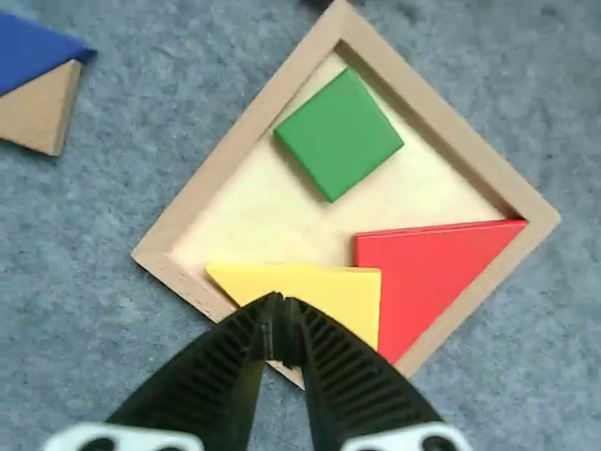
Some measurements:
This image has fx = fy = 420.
- Would pushing the green square to the left, as seen from the camera, move it toward the red triangle at (432, 268)? Return JSON.
- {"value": "no"}
- For a loop over y counting up from 0 in top-left-origin pixel coordinates, which is reached first, the green square or the yellow triangle at (319, 289)? Return JSON.
- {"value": "the green square"}
- When a scanner sweeps this picture from top to bottom, does it reach the yellow triangle at (319, 289) earlier than the green square? Return JSON.
- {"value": "no"}
- To set a block down between the red triangle at (432, 268) and the green square in the image, which side of the green square should it go on, right or left? Return JSON.
- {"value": "right"}
- To get the square wooden tray at (188, 210) out of the picture by the shortest sideways route, do I slide it right or left? Return JSON.
- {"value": "left"}
